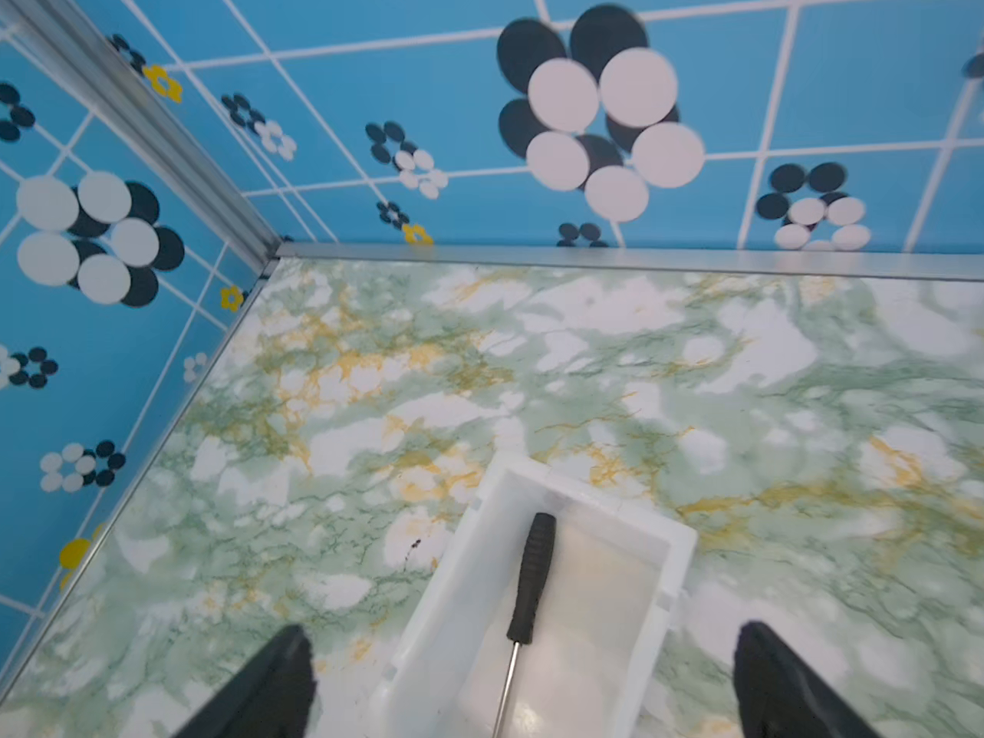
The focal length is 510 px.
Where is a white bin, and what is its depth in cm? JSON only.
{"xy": [445, 724], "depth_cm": 31.2}
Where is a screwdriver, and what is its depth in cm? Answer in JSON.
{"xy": [543, 526], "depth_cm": 33.8}
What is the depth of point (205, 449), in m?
0.507
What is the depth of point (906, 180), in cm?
36.0
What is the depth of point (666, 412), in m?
0.374
